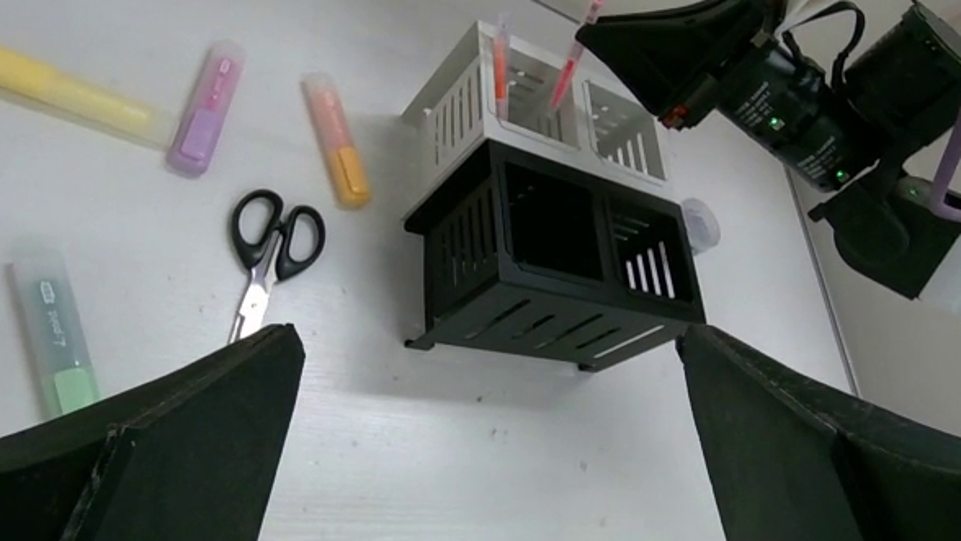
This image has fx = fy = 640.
The arm's lateral step to align the jaws with the black-handled scissors is 16.3 centimeters left.
In the gripper's forward direction, the gap from the tips to the green highlighter at pixel (38, 273) measures 13.7 centimeters.
The horizontal offset in the image from the tool tip to the orange highlighter at pixel (321, 90) is 14.9 centimeters left.
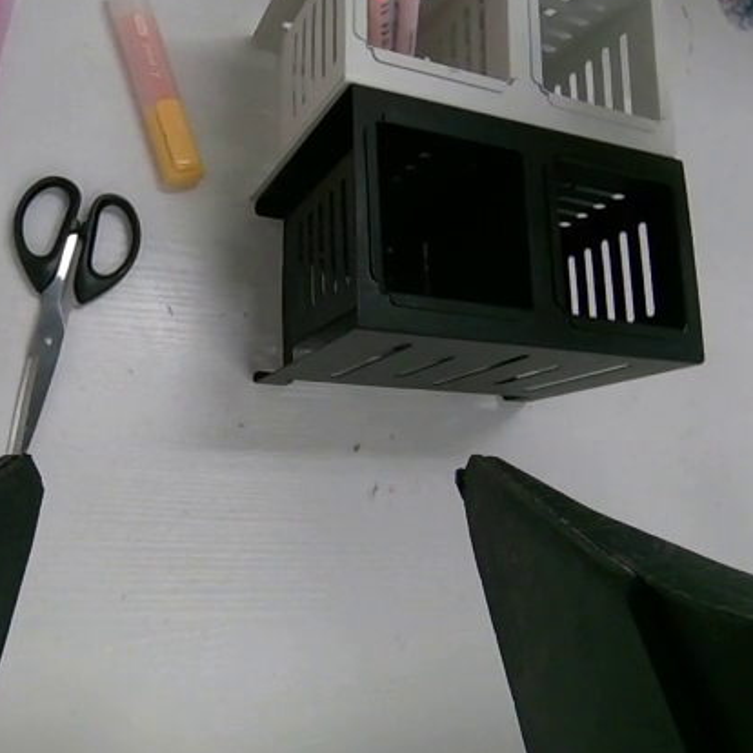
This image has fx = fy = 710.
The arm's lateral step to align the jaws with the scissors is 10.3 centimeters left.
In the gripper's forward direction, the gap from the tips to the scissors measures 19.6 centimeters.
The horizontal offset in the image from the tool tip to the organiser at pixel (524, 17) is 12.4 centimeters right.
